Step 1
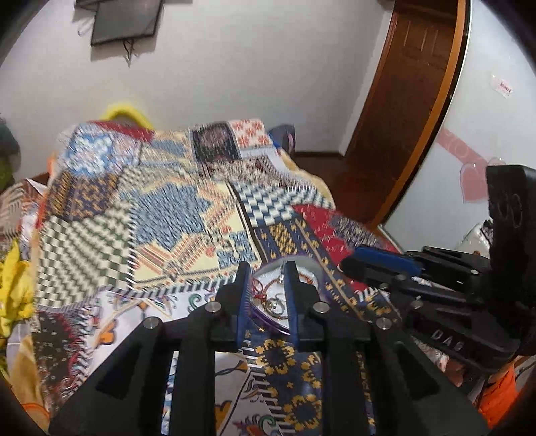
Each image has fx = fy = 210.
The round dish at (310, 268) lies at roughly 23.7 cm from the camera.
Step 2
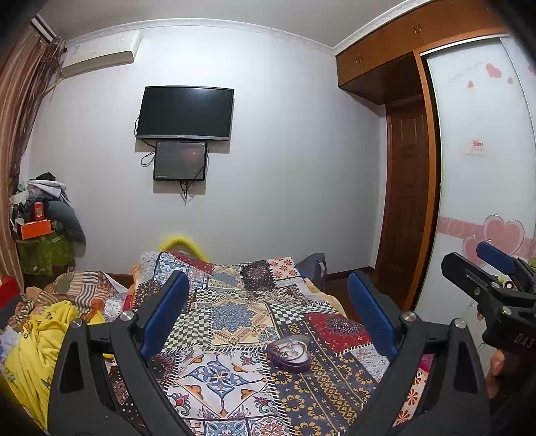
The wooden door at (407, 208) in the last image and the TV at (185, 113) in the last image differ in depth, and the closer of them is the TV.
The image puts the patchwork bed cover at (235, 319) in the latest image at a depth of 51.0 cm.
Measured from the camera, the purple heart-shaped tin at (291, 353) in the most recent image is 37.4 cm away.
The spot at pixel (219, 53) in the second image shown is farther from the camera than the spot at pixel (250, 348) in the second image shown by 93.1 cm.
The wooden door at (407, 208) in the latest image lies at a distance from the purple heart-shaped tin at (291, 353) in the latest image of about 196.0 cm.
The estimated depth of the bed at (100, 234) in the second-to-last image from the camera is 23.8 cm.
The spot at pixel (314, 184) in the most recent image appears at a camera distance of 181.6 cm.
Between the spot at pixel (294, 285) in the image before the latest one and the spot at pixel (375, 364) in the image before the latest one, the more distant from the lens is the spot at pixel (294, 285) in the image before the latest one.
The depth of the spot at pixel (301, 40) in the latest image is 154.3 cm.
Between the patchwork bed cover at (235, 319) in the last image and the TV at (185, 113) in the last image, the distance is 141.8 cm.
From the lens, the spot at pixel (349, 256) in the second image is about 211.3 cm away.
